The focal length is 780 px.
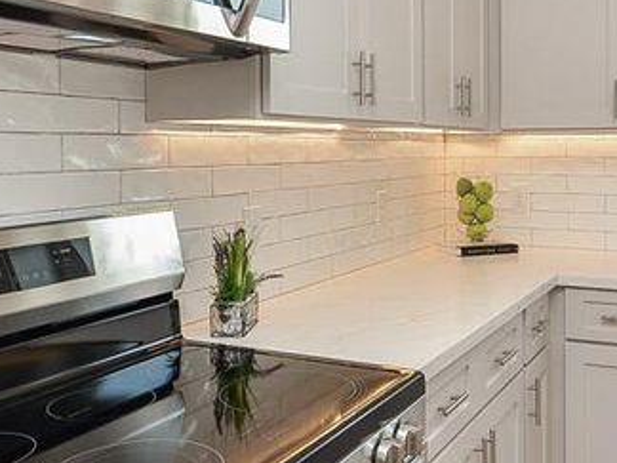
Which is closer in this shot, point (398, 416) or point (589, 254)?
point (398, 416)

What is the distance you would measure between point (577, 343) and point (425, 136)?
1.05 m

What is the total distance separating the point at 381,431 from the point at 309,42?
2.82ft

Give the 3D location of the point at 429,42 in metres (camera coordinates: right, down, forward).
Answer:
(0.38, -0.58, 2.33)

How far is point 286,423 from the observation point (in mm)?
1219

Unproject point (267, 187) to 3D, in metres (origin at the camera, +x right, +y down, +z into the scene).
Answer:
(-0.10, -0.12, 2.16)

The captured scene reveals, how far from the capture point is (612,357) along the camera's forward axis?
8.03 feet

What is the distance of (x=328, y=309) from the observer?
205 cm

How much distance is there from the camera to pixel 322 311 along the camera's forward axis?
203 cm

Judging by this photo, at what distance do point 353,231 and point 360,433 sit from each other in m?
1.38

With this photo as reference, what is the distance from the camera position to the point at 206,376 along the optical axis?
152 centimetres

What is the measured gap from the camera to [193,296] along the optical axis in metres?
1.90

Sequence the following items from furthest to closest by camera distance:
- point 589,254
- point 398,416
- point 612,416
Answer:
point 589,254
point 612,416
point 398,416

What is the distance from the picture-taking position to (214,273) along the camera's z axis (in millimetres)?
1960

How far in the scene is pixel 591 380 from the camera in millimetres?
2491

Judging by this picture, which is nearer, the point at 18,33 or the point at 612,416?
the point at 18,33

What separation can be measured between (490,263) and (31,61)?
1715mm

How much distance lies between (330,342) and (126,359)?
16.3 inches

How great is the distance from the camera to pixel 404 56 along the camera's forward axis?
2.17 m

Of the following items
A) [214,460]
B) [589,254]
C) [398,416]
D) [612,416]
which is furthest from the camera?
[589,254]

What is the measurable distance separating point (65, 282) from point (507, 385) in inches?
45.9

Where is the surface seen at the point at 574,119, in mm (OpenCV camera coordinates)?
(979, -411, 2743)

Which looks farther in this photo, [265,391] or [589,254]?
[589,254]
